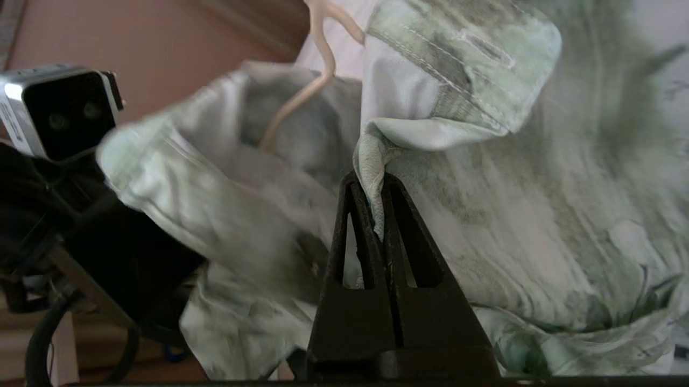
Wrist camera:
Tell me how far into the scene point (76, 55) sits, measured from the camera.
111.3 cm
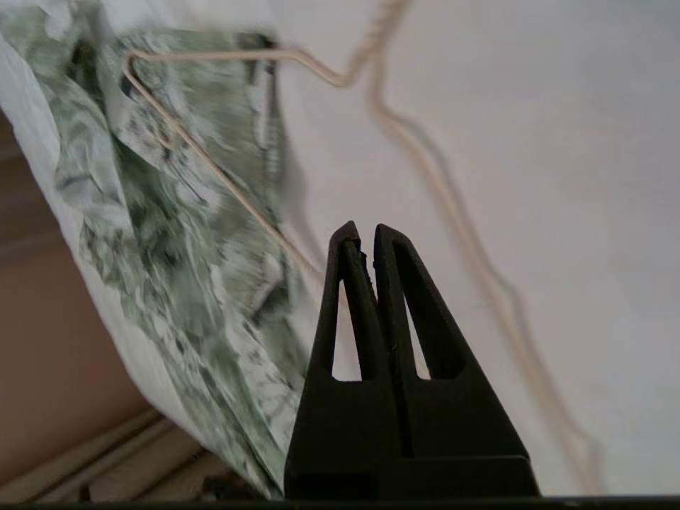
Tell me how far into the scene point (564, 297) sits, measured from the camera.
15.4 cm
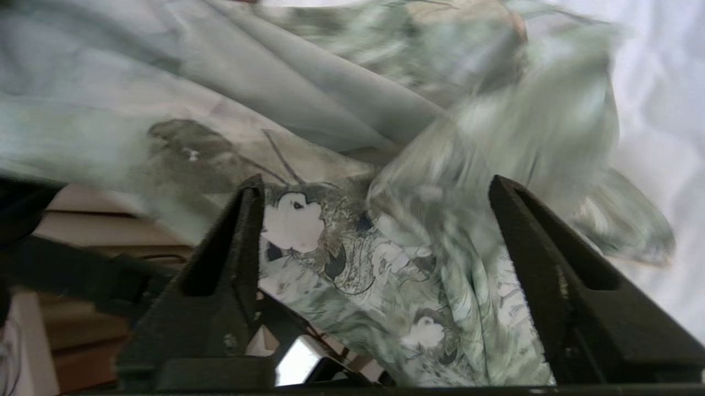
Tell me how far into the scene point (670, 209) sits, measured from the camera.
31.3 cm
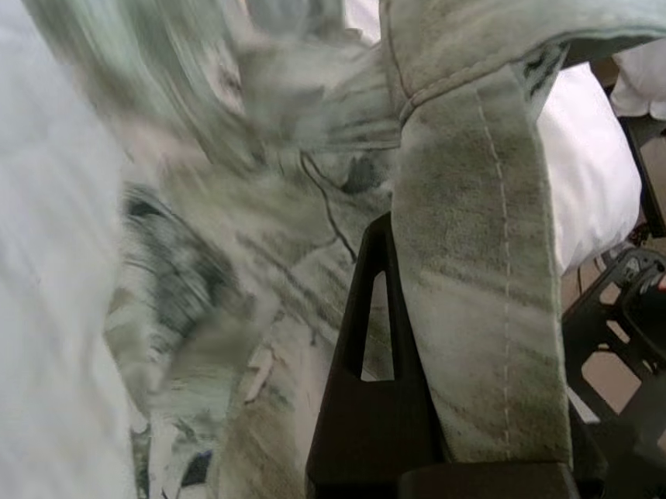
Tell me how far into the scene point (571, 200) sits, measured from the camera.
52.6 cm
